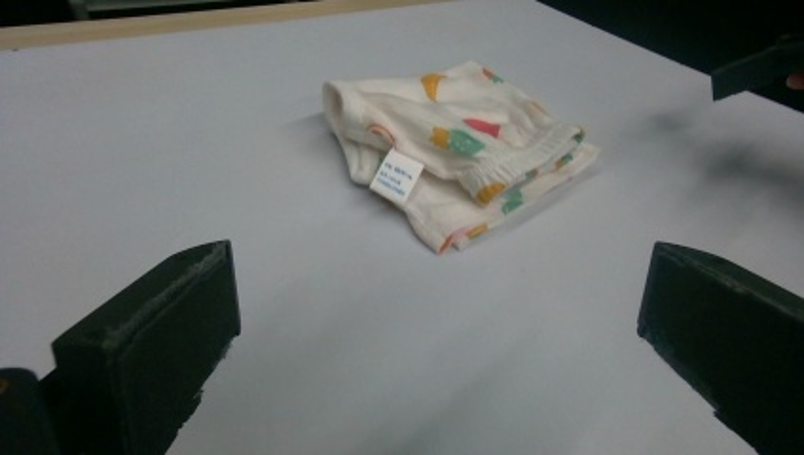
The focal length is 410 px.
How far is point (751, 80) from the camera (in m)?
0.302
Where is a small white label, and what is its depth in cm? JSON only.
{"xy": [395, 177], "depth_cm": 22.2}
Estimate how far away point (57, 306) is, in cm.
15.9
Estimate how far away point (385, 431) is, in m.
0.143
